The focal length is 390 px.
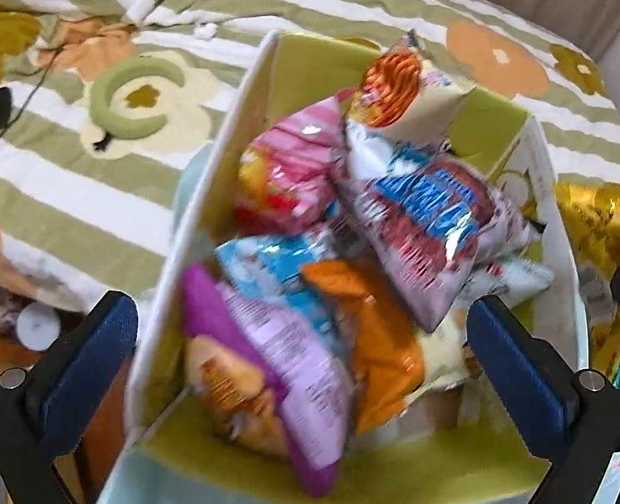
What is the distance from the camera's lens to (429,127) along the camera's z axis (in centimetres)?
23.5

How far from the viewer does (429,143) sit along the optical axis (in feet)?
0.815

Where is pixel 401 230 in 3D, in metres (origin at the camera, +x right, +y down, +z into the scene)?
(0.050, -0.011, 0.212)

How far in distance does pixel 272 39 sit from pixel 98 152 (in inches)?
16.92

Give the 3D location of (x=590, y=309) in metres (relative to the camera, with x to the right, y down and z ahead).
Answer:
(0.134, 0.034, 0.154)

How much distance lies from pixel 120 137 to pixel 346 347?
0.528 m

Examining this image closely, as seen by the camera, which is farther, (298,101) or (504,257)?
(298,101)

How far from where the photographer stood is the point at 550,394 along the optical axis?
0.225 ft

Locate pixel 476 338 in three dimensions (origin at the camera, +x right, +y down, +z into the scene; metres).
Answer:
(0.048, 0.026, 0.105)

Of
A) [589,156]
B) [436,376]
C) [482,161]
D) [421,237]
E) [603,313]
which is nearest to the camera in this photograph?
[603,313]

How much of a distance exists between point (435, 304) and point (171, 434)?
0.502 feet

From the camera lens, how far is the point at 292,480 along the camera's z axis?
7.21 inches

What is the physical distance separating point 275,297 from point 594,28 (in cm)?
154.0

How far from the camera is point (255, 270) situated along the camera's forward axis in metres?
0.261

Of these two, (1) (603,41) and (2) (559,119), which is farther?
(1) (603,41)

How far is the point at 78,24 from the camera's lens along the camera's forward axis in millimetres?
616

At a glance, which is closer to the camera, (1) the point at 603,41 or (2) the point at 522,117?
(2) the point at 522,117

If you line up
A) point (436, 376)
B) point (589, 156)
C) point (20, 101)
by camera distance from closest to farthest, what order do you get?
point (436, 376) < point (20, 101) < point (589, 156)

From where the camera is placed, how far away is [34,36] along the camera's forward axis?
22.06 inches

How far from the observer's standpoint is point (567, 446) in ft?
0.196

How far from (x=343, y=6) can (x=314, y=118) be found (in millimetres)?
737

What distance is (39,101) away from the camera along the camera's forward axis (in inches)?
21.78

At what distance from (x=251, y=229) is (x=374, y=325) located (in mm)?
111
